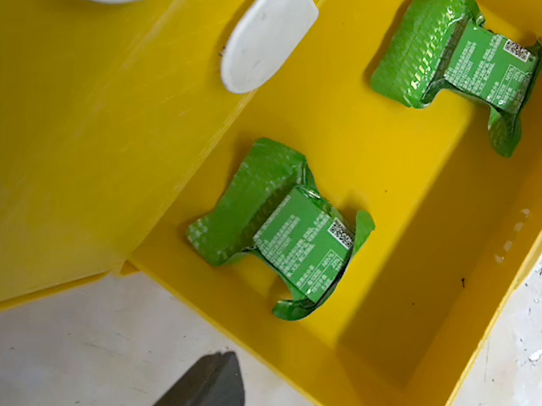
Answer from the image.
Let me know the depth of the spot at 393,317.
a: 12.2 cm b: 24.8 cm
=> b
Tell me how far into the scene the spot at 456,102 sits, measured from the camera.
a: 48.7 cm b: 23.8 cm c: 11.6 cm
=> b
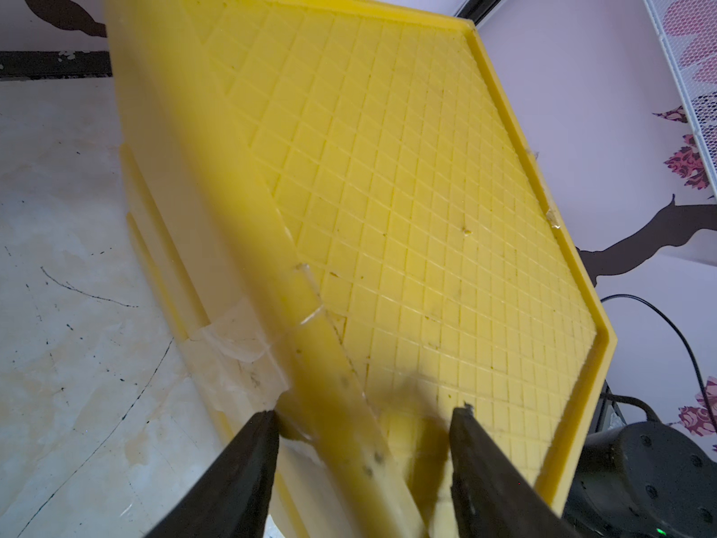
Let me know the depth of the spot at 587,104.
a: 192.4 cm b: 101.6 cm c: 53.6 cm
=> c
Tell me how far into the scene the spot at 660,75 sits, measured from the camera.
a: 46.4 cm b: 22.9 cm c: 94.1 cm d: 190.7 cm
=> a
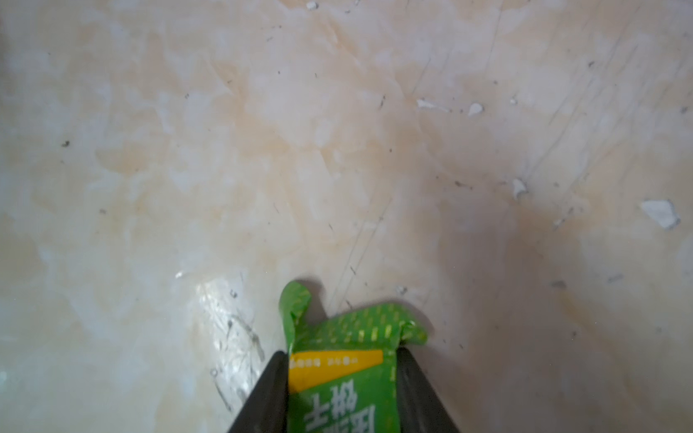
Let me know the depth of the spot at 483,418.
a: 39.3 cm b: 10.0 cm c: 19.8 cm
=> b
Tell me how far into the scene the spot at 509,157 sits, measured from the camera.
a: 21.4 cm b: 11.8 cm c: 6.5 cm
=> b
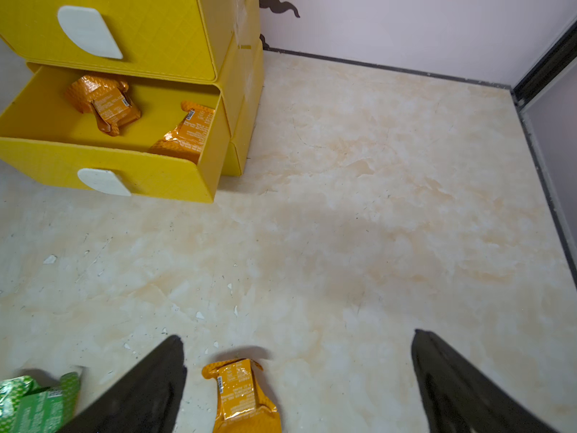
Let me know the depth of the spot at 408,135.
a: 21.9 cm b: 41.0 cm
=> b
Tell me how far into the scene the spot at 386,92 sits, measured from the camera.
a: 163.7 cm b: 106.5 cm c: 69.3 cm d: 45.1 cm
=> d
